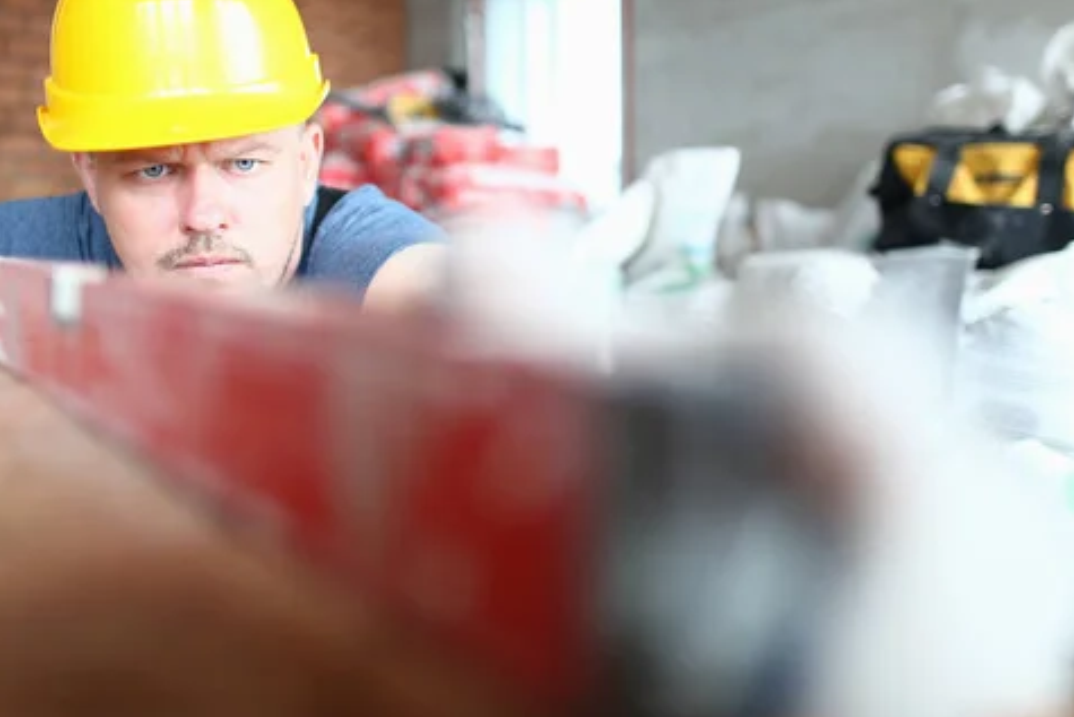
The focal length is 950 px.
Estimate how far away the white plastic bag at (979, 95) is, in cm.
257.8
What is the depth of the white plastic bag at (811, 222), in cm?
287.7
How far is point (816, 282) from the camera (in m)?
1.809
